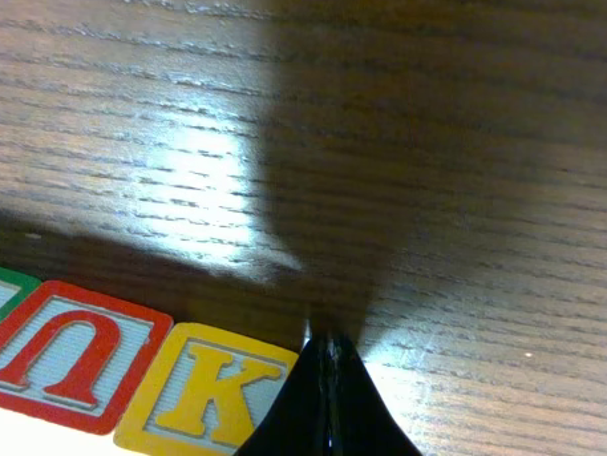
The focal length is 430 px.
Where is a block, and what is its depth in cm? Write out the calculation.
Location: (55, 367)
Endpoints: (38, 416), (76, 286)
Size in pixels = √((76 − 38)² + (416 − 286)²) = 135 px
Physical size ≈ 2.7 cm
Distance from the camera = focal length × physical size / size in pixels = 430 × 2.7 / 135 = 8.6 cm
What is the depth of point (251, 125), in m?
0.073
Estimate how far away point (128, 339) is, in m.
0.090
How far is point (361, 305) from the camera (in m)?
0.089
